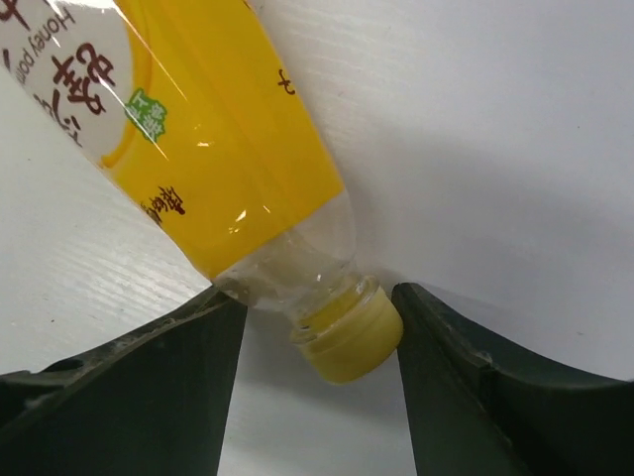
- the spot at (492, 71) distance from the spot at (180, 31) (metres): 0.102
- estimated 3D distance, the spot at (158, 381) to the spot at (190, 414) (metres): 0.023
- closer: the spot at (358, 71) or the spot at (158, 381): spot at (158, 381)
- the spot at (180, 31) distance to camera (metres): 0.093
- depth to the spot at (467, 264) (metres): 0.150
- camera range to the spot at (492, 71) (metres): 0.142
